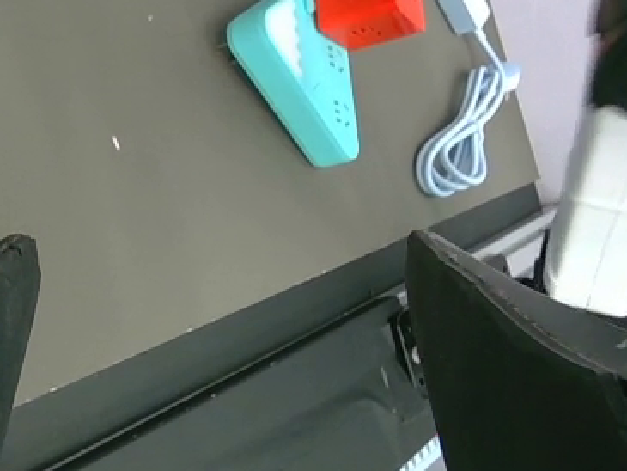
Question: Length of the teal power strip at (299, 71) (longest side) in cm? Return JSON.
Answer: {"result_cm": 13.1}

Question: depth of the teal power strip at (299, 71)
(Unit: cm) Return JSON.
Answer: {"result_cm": 44.4}

